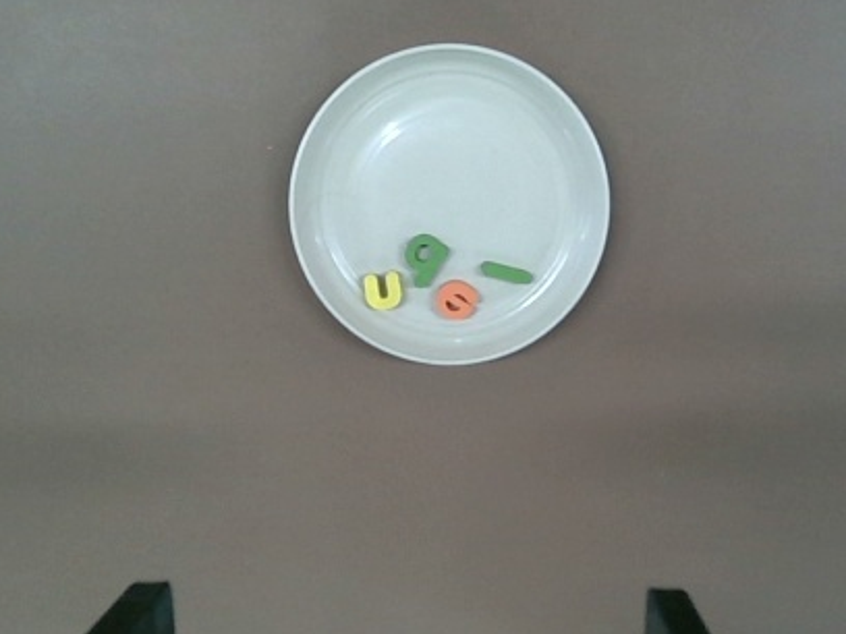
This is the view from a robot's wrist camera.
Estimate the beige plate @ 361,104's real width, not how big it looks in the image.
199mm
